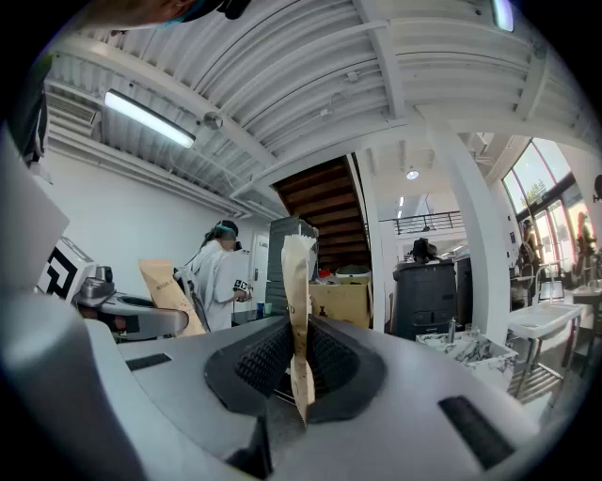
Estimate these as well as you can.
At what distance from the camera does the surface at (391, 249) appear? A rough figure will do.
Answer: Roughly 2.1 m.
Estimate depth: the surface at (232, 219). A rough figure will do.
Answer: Roughly 2.9 m.
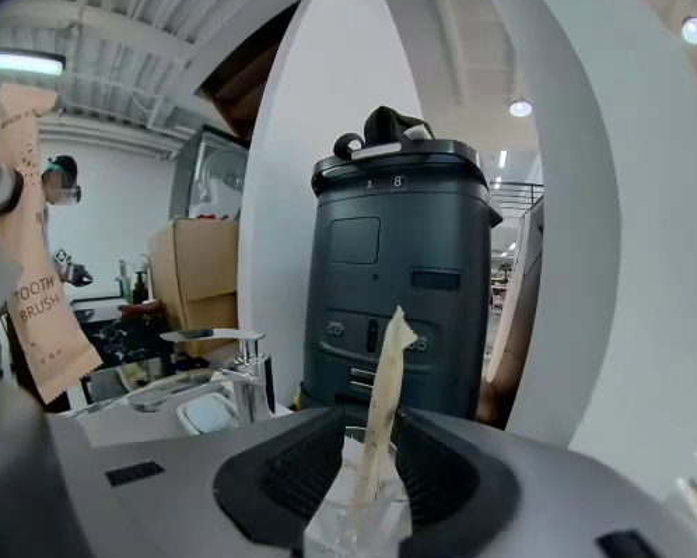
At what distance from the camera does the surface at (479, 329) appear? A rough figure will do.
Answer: Roughly 0.5 m.
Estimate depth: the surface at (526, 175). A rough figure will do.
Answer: Roughly 4.2 m.
